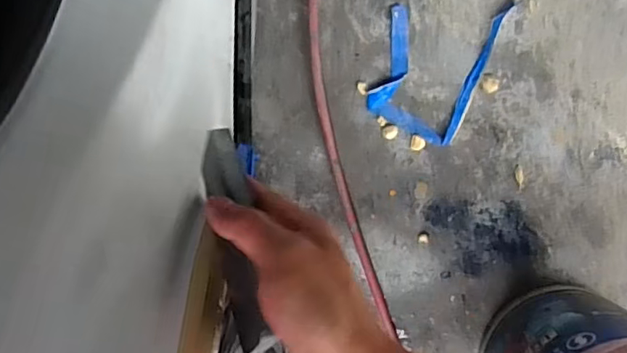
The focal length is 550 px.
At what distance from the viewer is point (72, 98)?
0.387 m

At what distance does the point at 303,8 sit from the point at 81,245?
625 mm

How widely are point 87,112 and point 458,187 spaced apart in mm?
599

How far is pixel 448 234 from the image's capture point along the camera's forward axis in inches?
33.60

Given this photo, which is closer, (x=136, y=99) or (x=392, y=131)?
(x=136, y=99)

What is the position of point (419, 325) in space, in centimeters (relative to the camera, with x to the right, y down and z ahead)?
(17.0, 23.5, 86.6)

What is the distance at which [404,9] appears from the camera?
83.2 cm

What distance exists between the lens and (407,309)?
86.4 centimetres

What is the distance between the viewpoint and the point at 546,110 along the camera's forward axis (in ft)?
2.712

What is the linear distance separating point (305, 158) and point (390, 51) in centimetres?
21.1

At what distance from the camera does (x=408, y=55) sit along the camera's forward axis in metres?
0.839

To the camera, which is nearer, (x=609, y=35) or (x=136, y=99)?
(x=136, y=99)

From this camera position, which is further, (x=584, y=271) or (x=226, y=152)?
(x=584, y=271)

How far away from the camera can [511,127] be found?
2.733 ft

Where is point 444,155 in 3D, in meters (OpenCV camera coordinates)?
(0.205, -0.033, 0.844)

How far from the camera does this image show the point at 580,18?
2.653ft

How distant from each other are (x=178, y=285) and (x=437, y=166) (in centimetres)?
59.8

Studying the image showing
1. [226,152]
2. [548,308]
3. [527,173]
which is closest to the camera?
[226,152]

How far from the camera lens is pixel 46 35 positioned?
0.420 m

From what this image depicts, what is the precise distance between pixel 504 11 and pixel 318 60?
29.0 centimetres

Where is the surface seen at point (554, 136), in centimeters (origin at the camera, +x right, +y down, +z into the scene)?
(37.6, -6.2, 82.8)

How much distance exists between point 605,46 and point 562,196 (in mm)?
242

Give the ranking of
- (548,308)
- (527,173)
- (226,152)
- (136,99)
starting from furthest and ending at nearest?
(527,173), (548,308), (136,99), (226,152)
